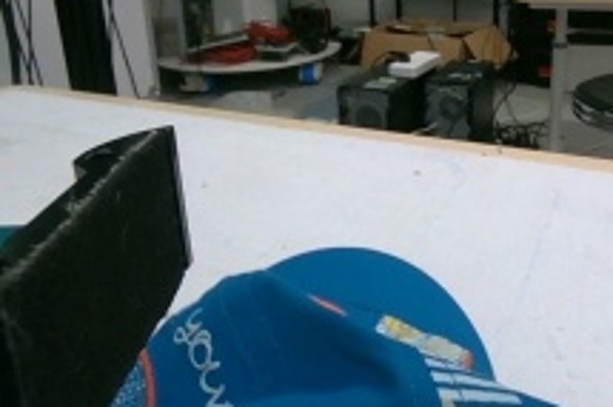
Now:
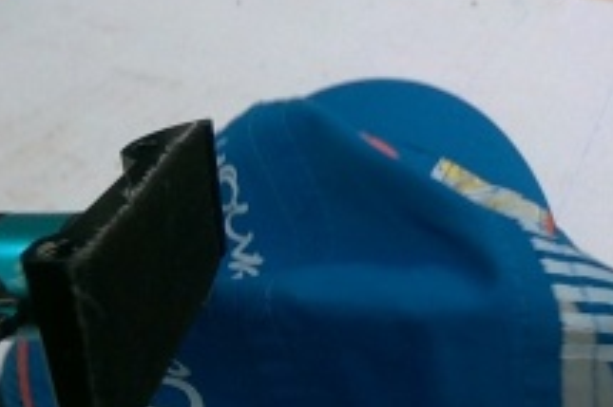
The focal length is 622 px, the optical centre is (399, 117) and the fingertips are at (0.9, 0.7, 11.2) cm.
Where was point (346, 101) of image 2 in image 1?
[302, 269]
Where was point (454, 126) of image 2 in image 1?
[398, 286]
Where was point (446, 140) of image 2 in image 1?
[389, 299]
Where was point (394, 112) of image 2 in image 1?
[344, 276]
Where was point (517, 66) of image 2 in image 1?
[457, 227]
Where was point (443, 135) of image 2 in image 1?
[387, 294]
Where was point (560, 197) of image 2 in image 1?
[497, 343]
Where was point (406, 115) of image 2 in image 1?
[354, 278]
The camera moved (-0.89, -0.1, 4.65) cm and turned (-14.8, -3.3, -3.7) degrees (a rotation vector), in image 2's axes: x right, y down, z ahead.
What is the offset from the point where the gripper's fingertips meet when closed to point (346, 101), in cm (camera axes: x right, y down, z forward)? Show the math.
Match in image 1: (302, 269)
Lens distortion: small
Corrected for the turn = (302, 269) rotated by (14.8, 3.3, 3.7) degrees = (337, 100)
Shift in x = 337 − 346 = -9 px, too small to triangulate
Estimated depth ≈ 27.7 cm
Right of the camera = (x − centre x) × depth / focal length = (346 − 399) × 27.7 / 622 = -2.4 cm
Down from the camera = (y − centre y) × depth / focal length = (101 − 117) × 27.7 / 622 = -0.7 cm
From the fingertips = (right, down, depth) − fingertips = (-2.4, -0.7, 27.7) − (0.9, 0.7, 11.2) = (-3.3, -1.4, 16.5) cm
Would closing now pinch that exact spot? no
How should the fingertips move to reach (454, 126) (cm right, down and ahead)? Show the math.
Match in image 1: (398, 286)
Lens distortion: small
Corrected for the turn = (398, 286) rotated by (14.8, 3.3, 3.7) degrees = (428, 122)
Shift in x = 428 − 454 = -26 px
Pixels from centre = 428 − 399 = 29 px
Depth = (focal length × move right − pixels from centre × move ahead) / shift = (622 × (-0.89) − 29 × 4.65) / (-26) = (-553.58 − 134.85) / (-26) = -688.43 / (-26) = 26.5 cm
Right of the camera = (x − centre x) × depth / focal length = (454 − 399) × 26.5 / 622 = 2.3 cm
Down from the camera = (y − centre y) × depth / focal length = (126 − 117) × 26.5 / 622 = 0.4 cm
From the fingertips = (right, down, depth) − fingertips = (2.3, 0.4, 26.5) − (0.9, 0.7, 11.2) = (1.4, -0.3, 15.3) cm
Would closing now pinch that exact spot? no
